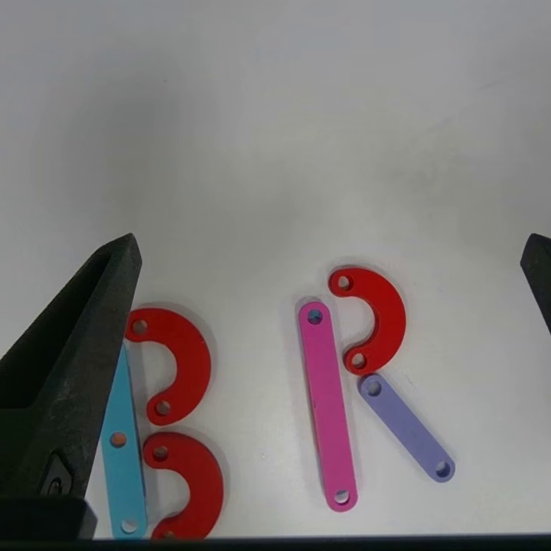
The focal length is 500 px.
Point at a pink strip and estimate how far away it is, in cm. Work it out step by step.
Location: (320, 353)
Edges: (312, 302), (343, 510)
Size in pixels = √((343 − 312)² + (510 − 302)²) = 210 px
Actual size ≈ 13.2 cm
Depth = focal length × actual size / size in pixels = 500 × 13.2 / 210 = 31.4 cm
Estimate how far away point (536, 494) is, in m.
0.332
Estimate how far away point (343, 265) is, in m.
0.320
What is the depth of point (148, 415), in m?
0.292
